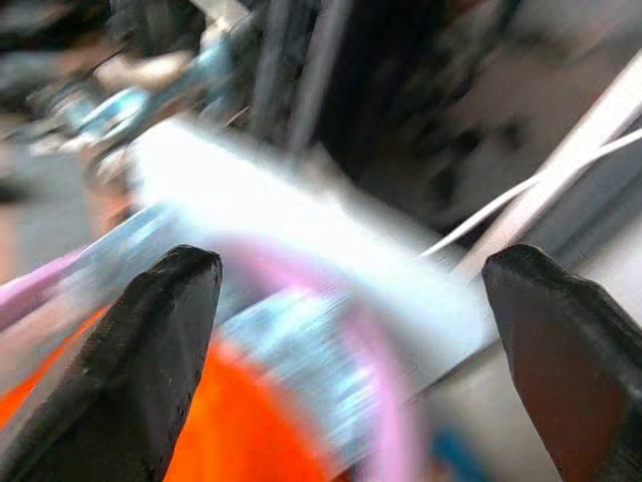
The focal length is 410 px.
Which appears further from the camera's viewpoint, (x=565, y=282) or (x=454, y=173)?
(x=454, y=173)

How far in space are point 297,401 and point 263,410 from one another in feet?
0.10

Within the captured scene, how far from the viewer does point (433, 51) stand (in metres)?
0.89

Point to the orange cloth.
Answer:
[241, 431]

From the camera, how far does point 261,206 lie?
36.1cm

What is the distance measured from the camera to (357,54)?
3.003 feet

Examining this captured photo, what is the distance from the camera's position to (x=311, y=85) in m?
1.02

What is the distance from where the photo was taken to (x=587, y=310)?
69mm

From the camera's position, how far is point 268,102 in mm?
1151

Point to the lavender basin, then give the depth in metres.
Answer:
(372, 341), 0.332 metres

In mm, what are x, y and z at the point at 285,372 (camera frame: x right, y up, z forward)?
(-28, -109, 324)

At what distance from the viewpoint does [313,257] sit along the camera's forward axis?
35.4 centimetres

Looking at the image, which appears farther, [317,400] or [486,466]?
[486,466]

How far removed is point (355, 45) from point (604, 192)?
23.18 inches

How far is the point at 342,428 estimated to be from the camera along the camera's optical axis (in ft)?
0.98

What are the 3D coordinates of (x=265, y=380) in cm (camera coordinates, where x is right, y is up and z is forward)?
(-4.3, -11.2, 31.5)

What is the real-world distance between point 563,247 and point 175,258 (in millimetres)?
648

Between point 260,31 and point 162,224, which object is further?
point 260,31
